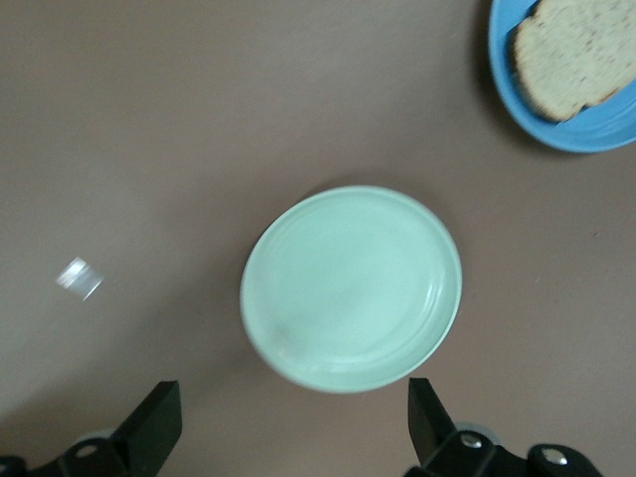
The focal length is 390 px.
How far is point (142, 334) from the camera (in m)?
0.365
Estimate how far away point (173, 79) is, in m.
0.305
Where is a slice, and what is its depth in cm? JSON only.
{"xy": [572, 49], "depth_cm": 30.9}
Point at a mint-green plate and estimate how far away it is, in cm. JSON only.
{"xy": [352, 283], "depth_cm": 36.2}
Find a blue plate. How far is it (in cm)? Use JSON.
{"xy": [606, 126], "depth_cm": 33.5}
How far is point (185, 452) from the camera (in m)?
0.410
